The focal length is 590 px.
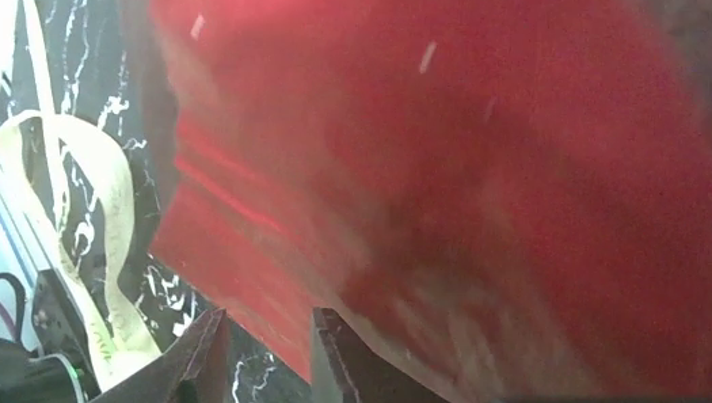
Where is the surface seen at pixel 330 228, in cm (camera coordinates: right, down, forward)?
(-0.8, 0.8, 18.1)

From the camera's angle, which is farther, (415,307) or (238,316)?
(238,316)

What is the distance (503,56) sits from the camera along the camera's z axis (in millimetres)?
137

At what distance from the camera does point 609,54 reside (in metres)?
0.126

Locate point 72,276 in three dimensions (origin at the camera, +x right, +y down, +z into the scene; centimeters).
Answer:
(-20.2, 5.3, 39.3)

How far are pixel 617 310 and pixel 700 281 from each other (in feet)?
0.051

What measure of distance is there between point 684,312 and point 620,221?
2.1 cm

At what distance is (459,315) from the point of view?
15.4 cm

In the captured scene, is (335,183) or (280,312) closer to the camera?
(335,183)

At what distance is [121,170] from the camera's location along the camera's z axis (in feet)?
1.040

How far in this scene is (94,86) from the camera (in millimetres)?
334

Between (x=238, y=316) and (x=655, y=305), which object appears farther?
(x=238, y=316)

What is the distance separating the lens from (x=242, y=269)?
224mm

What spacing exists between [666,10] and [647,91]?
2.6cm

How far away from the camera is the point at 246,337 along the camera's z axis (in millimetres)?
262

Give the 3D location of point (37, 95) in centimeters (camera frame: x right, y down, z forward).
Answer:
(-22.8, -7.6, 39.8)

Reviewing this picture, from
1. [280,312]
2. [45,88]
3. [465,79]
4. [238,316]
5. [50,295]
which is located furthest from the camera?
[50,295]

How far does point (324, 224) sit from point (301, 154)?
0.023 meters

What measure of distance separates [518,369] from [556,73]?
0.069m

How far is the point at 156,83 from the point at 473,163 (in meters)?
0.196

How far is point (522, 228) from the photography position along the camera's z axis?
138 mm

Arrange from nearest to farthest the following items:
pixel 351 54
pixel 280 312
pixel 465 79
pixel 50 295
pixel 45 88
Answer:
pixel 465 79, pixel 351 54, pixel 280 312, pixel 45 88, pixel 50 295

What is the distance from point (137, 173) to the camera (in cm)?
31.2
